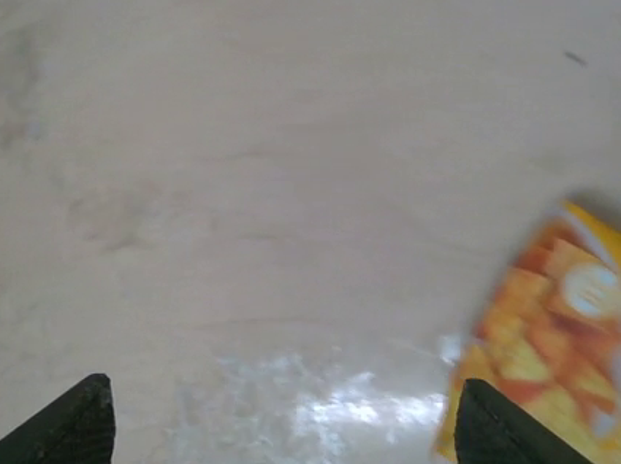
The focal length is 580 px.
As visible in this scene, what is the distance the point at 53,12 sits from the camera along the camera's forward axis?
0.351 meters

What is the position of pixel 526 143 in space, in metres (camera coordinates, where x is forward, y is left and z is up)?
(0.241, -0.089, 0.037)

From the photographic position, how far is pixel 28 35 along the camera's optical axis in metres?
0.366

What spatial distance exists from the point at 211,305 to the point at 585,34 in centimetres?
23.3

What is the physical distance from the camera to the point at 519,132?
24.2 cm

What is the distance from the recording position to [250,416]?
340 mm

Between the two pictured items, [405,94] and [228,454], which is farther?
[228,454]

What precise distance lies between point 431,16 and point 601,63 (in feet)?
0.230

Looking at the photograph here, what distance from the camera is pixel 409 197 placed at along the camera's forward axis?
0.269 m

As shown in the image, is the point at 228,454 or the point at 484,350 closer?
the point at 484,350

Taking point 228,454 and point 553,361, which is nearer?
point 553,361

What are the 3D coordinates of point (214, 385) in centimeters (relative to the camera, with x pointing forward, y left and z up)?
(34.8, 5.8, -9.3)

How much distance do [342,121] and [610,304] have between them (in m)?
0.137

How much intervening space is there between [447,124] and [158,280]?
0.652ft

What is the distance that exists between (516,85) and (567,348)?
10.7 centimetres

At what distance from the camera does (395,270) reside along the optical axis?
27.9 centimetres

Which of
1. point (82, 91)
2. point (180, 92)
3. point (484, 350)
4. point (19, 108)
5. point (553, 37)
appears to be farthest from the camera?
point (19, 108)

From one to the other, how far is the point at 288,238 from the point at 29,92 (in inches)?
8.47

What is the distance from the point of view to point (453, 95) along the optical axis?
25.0 cm

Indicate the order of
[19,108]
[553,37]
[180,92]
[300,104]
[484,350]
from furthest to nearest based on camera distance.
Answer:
[19,108] → [180,92] → [300,104] → [484,350] → [553,37]

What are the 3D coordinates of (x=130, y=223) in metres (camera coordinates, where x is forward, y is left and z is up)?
(0.354, 0.112, 0.005)

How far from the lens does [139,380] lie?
378 mm

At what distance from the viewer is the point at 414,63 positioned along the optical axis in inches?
10.05
